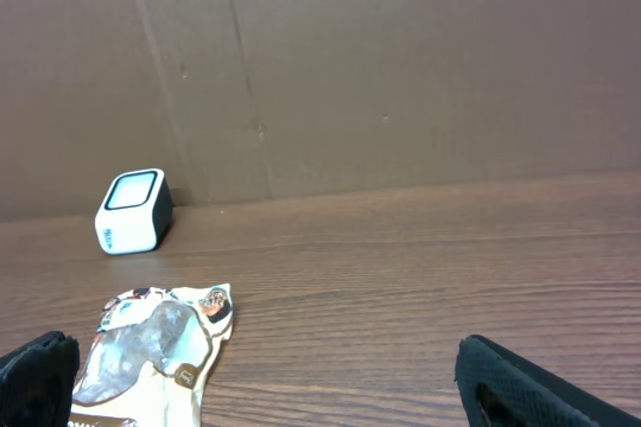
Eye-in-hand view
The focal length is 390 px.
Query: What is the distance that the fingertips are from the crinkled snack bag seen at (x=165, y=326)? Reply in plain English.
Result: Measured at the fingertips, my distance to the crinkled snack bag is 29.0 centimeters.
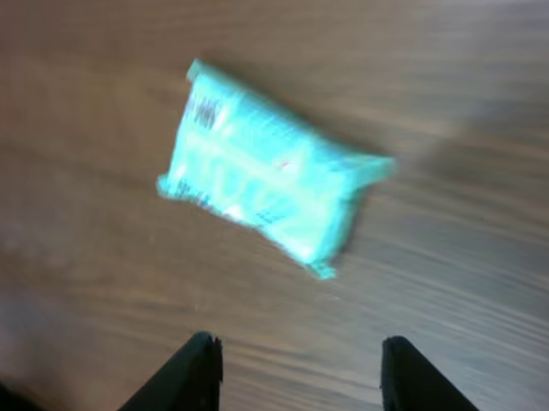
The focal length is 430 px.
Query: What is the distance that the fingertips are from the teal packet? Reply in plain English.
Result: Measured at the fingertips, my distance to the teal packet is 13.1 centimeters.
